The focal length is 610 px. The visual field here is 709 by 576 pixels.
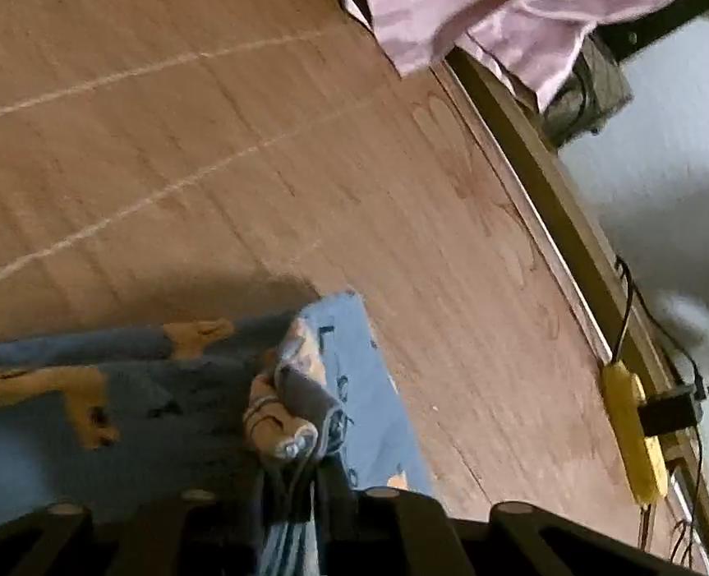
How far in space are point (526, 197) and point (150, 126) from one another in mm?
460

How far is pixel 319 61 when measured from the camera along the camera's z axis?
1.348 feet

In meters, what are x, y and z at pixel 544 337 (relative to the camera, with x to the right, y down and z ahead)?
(0.170, 0.042, 0.527)

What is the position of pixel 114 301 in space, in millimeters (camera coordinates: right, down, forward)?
(-91, 4, 221)

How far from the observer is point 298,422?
141mm

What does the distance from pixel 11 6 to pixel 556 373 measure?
491 mm

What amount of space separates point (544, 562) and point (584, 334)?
585 millimetres

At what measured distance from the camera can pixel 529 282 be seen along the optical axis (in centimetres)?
54.6

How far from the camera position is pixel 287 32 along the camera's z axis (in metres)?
0.39

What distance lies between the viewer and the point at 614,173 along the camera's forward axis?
6.459ft

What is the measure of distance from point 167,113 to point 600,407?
0.51m

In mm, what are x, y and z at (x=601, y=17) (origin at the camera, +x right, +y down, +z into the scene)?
(307, -328, 648)

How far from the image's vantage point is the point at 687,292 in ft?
6.42

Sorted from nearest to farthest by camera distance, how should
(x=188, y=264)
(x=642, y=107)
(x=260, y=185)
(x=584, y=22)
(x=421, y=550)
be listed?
(x=421, y=550)
(x=188, y=264)
(x=260, y=185)
(x=584, y=22)
(x=642, y=107)

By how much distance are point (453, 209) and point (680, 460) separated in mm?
498

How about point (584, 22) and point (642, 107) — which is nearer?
point (584, 22)

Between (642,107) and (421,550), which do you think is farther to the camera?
(642,107)

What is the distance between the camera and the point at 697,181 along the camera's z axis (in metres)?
1.84

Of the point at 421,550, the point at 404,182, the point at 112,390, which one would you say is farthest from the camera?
the point at 404,182

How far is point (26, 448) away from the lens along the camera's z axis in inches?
6.50

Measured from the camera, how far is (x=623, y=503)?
562 millimetres

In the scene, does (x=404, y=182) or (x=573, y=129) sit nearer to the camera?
(x=404, y=182)

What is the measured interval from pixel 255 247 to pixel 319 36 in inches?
8.50
